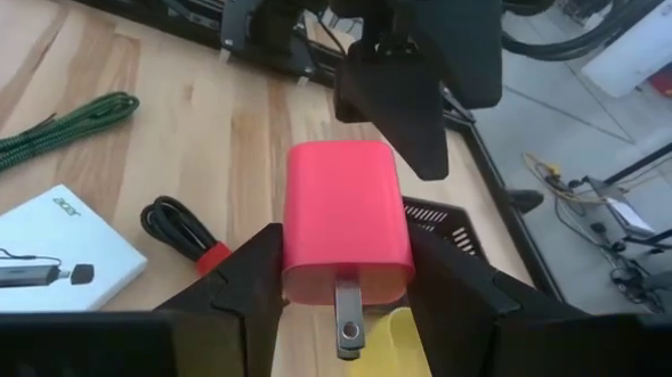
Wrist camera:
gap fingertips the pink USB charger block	2 cm
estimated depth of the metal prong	9 cm
